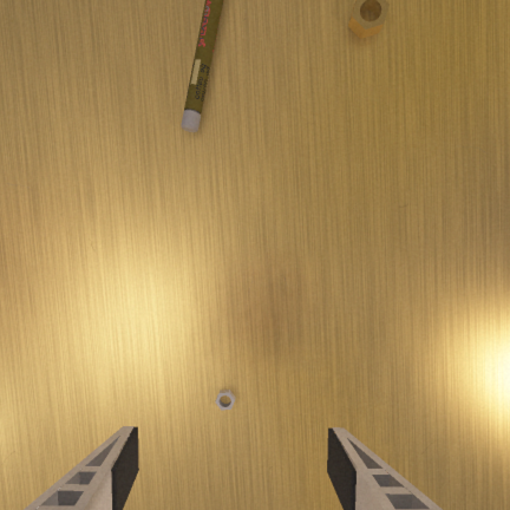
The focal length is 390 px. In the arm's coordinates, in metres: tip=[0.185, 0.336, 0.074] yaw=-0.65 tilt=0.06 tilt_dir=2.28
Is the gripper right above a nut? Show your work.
Nut: at (224, 405)
Going straight down, the gripper lands at: (239, 379)
Offset right in the picture ≈ -0.008 m
Offset up in the picture ≈ -0.015 m
Picture right, in the arm's axes = (cos(yaw), sin(yaw)) = (cos(-0.65), sin(-0.65)) = (0.796, -0.605)
Picture up, in the arm's axes = (-sin(yaw), cos(yaw)) = (0.605, 0.796)
Move = offset right × picture right + offset up × picture up = -0.008 × (0.796, -0.605) + (-0.015) × (0.605, 0.796) = (-0.015, -0.007) m
New position = tip + move = (0.185, 0.336) + (-0.015, -0.007) = (0.170, 0.329) m
Distance to move = √((-0.015)² + (-0.007)²) = 0.017 m
Lined up (within 0.02 m)? 0.017 < 0.02, so yes
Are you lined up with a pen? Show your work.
Pen: at (202, 65)
Going straight down, the gripper lands at: (239, 379)
Offset right in the picture ≈ -0.019 m
Offset up in the picture ≈ 0.165 m
Picture right, in the arm's axes = (cos(yaw), sin(yaw)) = (cos(-0.65), sin(-0.65)) = (0.796, -0.605)
Picture up, in the arm's axes = (-sin(yaw), cos(yaw)) = (0.605, 0.796)
Move = offset right × picture right + offset up × picture up = -0.019 × (0.796, -0.605) + 0.165 × (0.605, 0.796) = (0.085, 0.143) m
New position = tip + move = (0.185, 0.336) + (0.085, 0.143) = (0.270, 0.479) m
Distance to move = √(0.085² + 0.143²) = 0.166 m
Lined up (within 0.02 m)? 0.166 ≥ 0.02, so no
